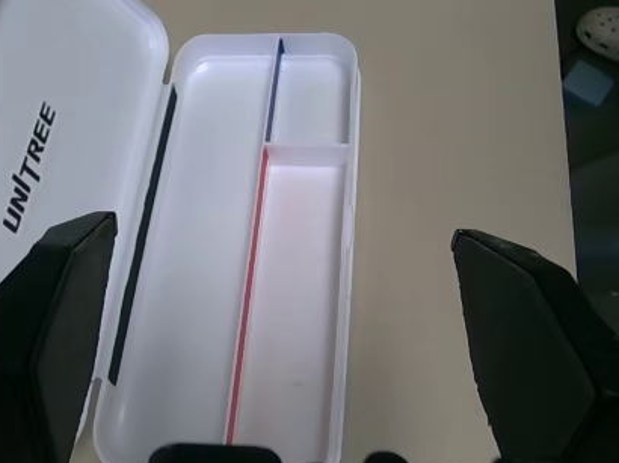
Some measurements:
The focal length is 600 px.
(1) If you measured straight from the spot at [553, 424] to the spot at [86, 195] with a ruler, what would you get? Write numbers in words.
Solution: Nineteen centimetres.
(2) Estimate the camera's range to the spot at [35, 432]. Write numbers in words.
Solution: Eight centimetres.
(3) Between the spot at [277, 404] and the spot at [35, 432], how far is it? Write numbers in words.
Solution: Fourteen centimetres.
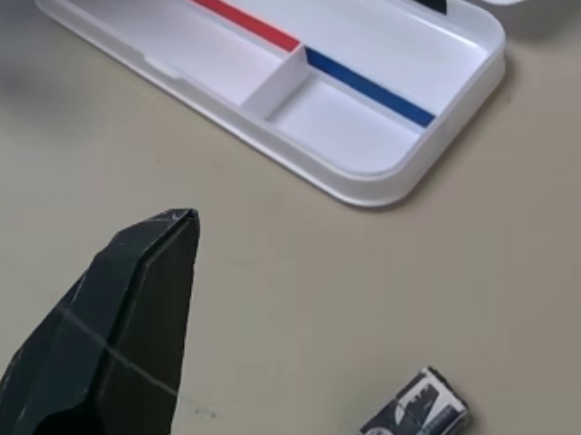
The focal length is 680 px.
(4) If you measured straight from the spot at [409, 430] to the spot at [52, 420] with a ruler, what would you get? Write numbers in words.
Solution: Twelve centimetres.
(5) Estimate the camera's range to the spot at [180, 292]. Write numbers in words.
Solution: Eleven centimetres.
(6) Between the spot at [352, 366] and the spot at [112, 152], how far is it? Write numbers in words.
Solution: Twelve centimetres.
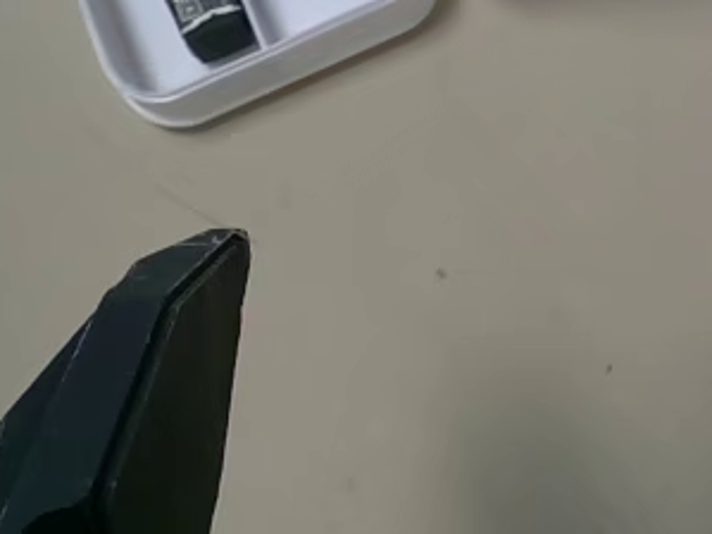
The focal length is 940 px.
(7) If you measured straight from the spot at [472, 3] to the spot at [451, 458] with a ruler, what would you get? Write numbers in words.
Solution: Eleven centimetres.
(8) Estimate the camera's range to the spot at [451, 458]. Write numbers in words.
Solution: Twenty-one centimetres.
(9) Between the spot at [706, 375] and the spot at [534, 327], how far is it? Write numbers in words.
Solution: Four centimetres.
